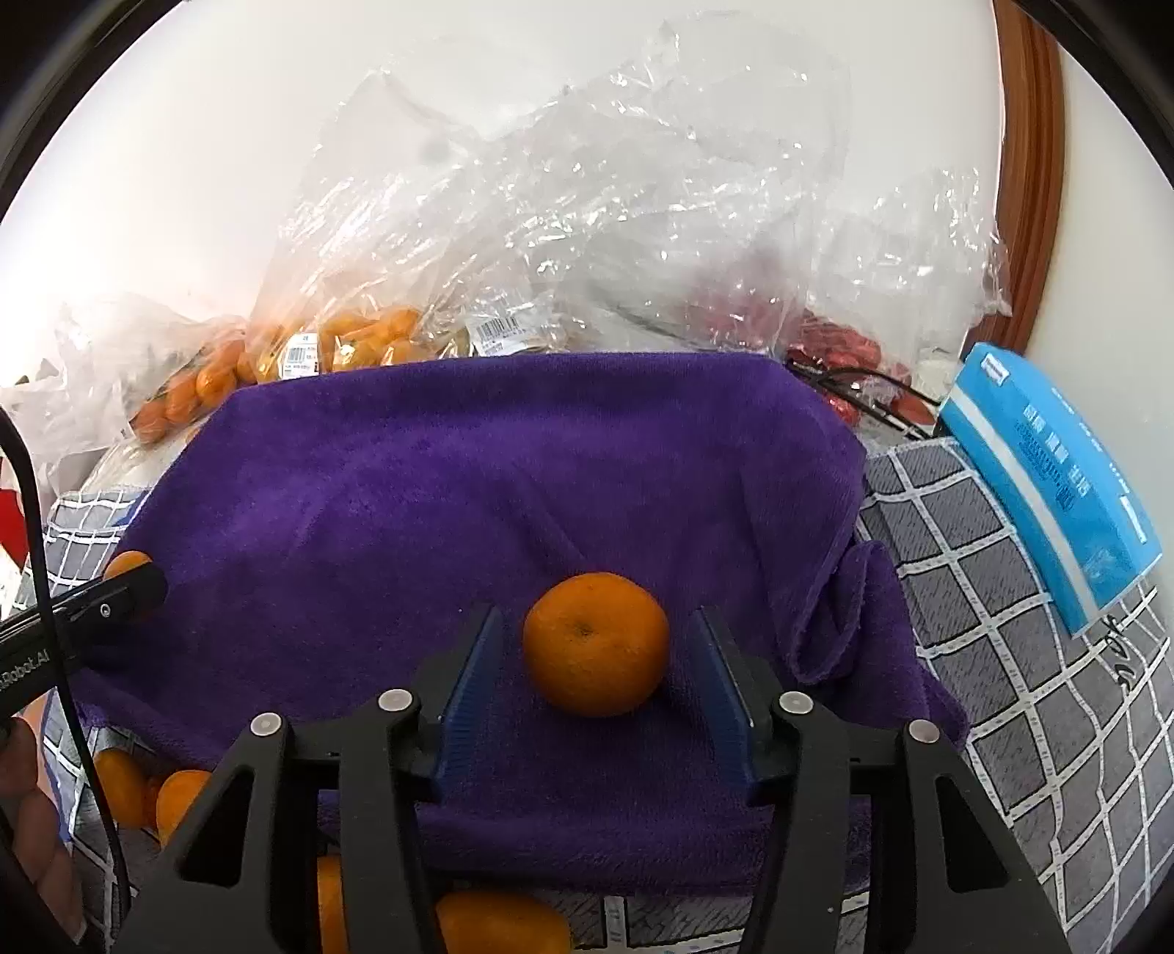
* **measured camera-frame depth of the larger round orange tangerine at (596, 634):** 0.112 m
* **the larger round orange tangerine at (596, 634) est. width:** 0.039 m
